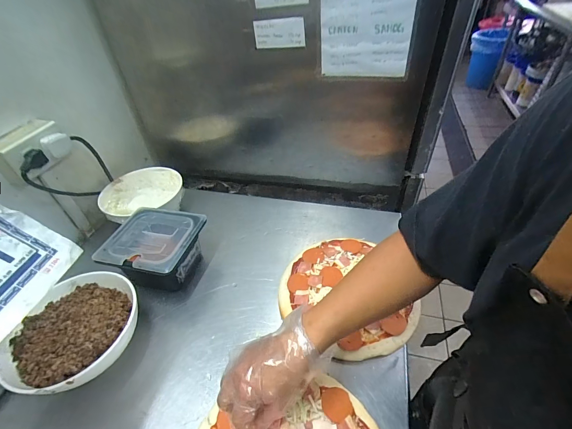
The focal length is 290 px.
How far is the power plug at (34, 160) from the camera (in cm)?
54.7
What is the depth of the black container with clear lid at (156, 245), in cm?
61.3
